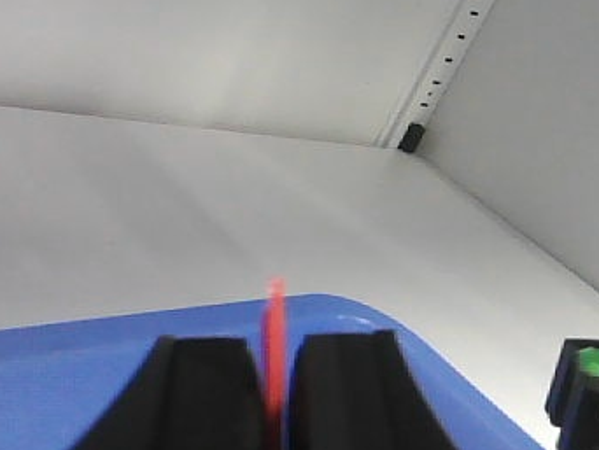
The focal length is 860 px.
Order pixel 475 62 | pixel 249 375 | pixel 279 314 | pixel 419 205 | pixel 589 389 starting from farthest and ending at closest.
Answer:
1. pixel 475 62
2. pixel 419 205
3. pixel 589 389
4. pixel 279 314
5. pixel 249 375

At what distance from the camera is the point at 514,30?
0.62 meters

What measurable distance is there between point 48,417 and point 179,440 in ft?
0.58

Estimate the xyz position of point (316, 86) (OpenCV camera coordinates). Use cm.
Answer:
(1.1, -9.3, 57.7)

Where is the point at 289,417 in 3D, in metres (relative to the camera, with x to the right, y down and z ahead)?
(-0.001, 0.021, 0.094)

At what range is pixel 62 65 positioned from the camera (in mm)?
436

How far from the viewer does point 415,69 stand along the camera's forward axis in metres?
0.64

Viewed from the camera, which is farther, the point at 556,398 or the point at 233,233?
the point at 233,233

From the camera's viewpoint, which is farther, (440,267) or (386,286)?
(440,267)

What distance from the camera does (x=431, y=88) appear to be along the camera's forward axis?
25.72 inches

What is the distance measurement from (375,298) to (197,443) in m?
0.35

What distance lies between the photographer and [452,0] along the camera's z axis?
0.62 metres

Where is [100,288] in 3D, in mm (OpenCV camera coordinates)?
(-76, 24, 330)

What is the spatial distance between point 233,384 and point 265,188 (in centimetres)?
38.9

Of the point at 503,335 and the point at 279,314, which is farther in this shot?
the point at 503,335

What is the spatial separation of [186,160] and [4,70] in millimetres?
104

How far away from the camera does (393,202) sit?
0.56 metres

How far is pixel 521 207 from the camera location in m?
0.62

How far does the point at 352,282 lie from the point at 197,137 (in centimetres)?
13.2

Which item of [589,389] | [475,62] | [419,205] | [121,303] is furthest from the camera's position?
[475,62]

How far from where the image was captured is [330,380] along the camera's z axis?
0.310 ft

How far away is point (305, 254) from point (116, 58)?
146 millimetres

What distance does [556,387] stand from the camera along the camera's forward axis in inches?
8.12
